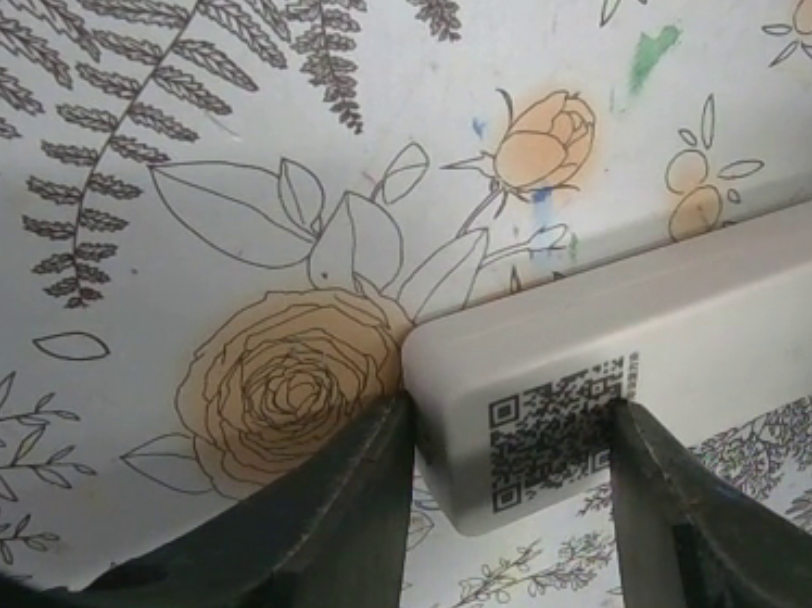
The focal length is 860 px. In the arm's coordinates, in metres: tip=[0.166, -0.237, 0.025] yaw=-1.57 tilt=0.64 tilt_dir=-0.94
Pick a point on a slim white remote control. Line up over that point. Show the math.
Slim white remote control: pixel (754, 298)
Where the gripper would land: (511, 419)
Error right in the image ≈ 0.043 m
Error up in the image ≈ 0.018 m
Image right, in the arm's axes = (cos(yaw), sin(yaw)) = (cos(-1.57), sin(-1.57)) = (0.001, -1.000)
Image up, in the arm's axes = (-sin(yaw), cos(yaw)) = (1.000, 0.001)
Move = error right × image right + error up × image up = 0.043 × (0.001, -1.000) + 0.018 × (1.000, 0.001) = (0.018, -0.043) m
New position = tip + move = (0.166, -0.237) + (0.018, -0.043) = (0.184, -0.280) m
Length of the move = √(0.018² + (-0.043)²) = 0.047 m
Lined up already (within 0.02 m)? 0.047 ≥ 0.02, so no
